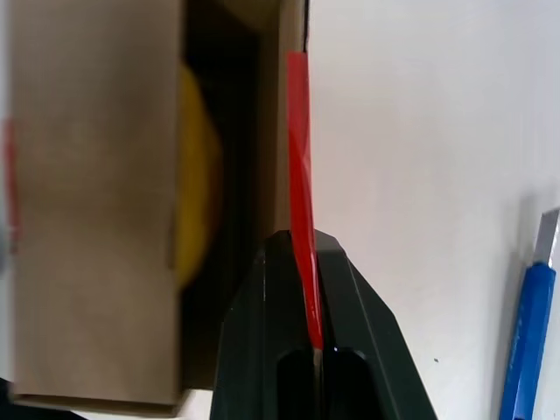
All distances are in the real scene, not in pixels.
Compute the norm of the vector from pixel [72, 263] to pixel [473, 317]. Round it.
roughly 0.20 m
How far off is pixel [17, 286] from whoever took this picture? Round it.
roughly 0.09 m
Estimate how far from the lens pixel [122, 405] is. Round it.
roughly 0.09 m
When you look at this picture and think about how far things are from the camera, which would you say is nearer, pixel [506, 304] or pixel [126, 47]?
pixel [126, 47]
